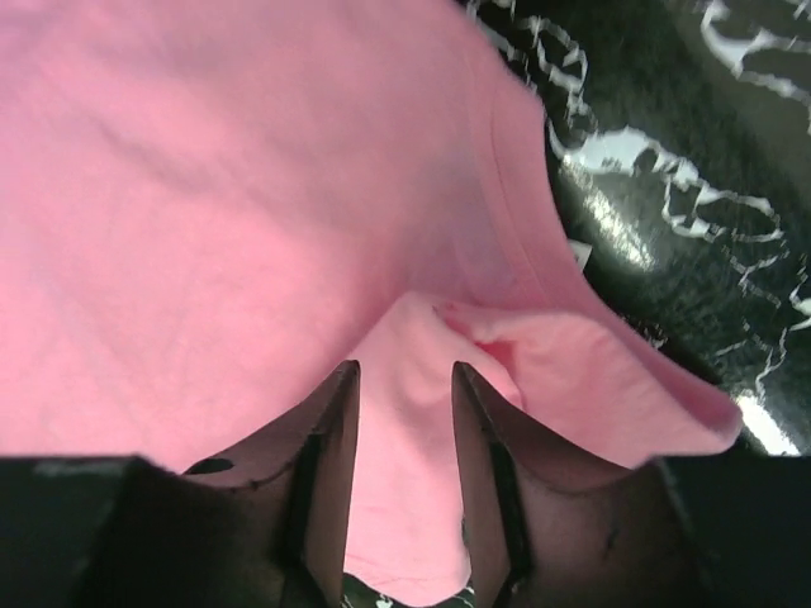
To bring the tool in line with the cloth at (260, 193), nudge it left.
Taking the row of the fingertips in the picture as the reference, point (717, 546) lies below it.
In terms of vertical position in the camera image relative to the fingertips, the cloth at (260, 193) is further up.
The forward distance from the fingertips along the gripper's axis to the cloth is 0.088 m.
